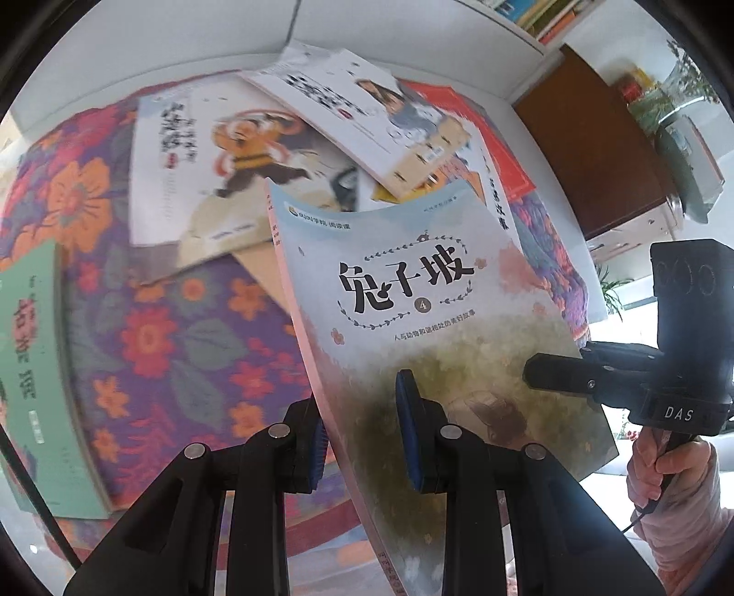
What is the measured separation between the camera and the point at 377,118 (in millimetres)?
245

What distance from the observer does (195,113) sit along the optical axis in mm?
190

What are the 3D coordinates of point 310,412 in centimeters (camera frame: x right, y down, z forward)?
(-1.8, 3.6, 9.2)

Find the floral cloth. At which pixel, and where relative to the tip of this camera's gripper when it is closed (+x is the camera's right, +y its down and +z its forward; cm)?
(184, 330), offset (-12.5, -1.8, 4.0)

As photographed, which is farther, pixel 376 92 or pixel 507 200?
pixel 507 200

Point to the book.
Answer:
[412, 294]

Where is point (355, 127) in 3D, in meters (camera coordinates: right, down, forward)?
(-0.007, -0.173, 0.232)

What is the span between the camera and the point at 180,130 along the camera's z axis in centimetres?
18.4

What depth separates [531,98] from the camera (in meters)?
0.42

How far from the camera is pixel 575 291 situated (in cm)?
32.9

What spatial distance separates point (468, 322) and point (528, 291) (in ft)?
0.18

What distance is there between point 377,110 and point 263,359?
26.9 cm

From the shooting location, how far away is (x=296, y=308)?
0.12 m

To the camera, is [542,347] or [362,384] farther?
[542,347]

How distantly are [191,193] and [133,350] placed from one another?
0.13 m

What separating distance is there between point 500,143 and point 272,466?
0.48 meters

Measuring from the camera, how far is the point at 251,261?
0.639 feet

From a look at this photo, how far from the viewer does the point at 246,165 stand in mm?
197

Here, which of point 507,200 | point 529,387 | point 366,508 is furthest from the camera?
point 507,200
